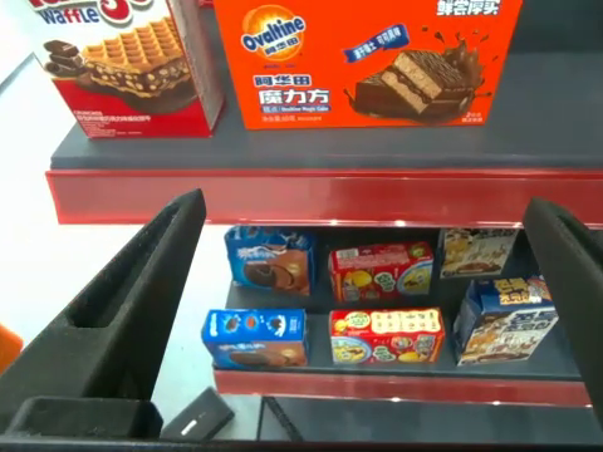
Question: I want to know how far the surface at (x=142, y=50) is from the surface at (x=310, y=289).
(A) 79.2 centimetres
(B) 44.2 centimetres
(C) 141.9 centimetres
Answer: B

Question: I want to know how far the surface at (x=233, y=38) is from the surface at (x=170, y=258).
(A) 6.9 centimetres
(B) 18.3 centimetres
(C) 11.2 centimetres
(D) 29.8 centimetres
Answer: B

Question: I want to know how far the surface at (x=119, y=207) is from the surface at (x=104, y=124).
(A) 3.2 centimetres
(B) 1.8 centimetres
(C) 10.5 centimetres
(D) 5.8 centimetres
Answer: D

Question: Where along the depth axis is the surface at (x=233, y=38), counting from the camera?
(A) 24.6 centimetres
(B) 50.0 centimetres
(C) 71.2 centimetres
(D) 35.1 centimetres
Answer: A

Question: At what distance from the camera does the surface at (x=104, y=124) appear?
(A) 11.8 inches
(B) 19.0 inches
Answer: A

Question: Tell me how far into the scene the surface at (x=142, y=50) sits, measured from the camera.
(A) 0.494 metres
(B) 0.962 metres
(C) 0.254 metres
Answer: C

